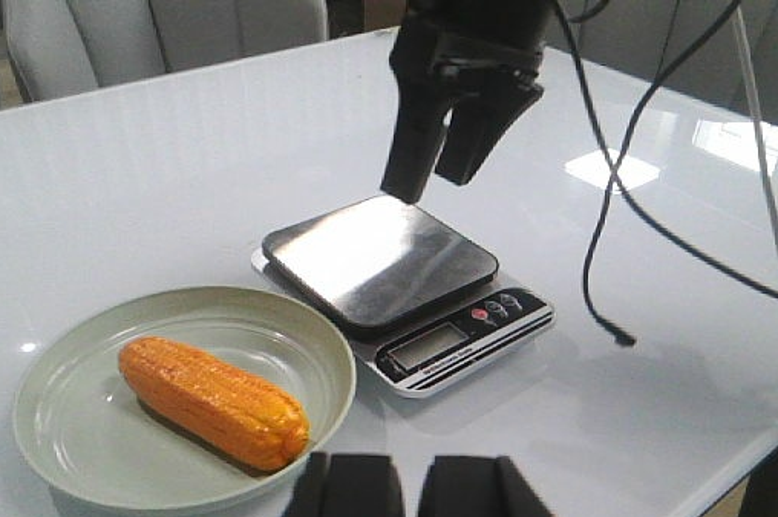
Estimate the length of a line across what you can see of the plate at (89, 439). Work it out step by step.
Actual size ≈ 19.2 cm
Edge pixels: (16, 400), (351, 400)
Apparent size = 351 - 16 = 335 px
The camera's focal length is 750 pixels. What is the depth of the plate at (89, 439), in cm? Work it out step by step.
Depth = focal length · actual size / apparent size = 750 · 19.2 / 335 = 43.0 cm
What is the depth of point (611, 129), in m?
0.851
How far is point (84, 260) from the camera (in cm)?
60.6
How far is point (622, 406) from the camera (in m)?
0.493
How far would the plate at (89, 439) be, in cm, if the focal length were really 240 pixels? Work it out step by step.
Depth = focal length · actual size / apparent size = 240 · 19.2 / 335 = 13.8 cm
